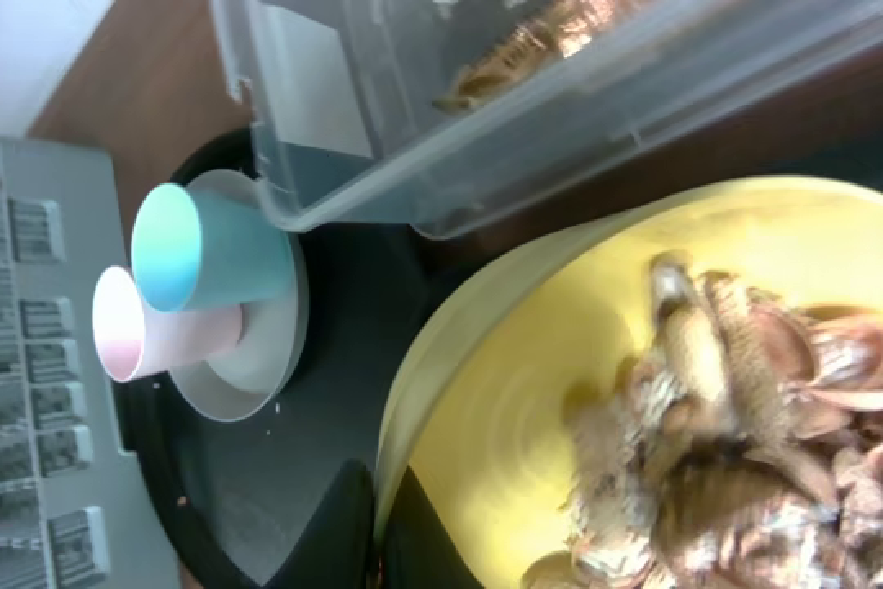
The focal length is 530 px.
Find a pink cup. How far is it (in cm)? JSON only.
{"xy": [152, 341], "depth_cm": 33.9}
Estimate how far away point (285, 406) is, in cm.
38.4
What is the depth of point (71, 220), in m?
0.52
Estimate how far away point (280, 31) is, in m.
0.27
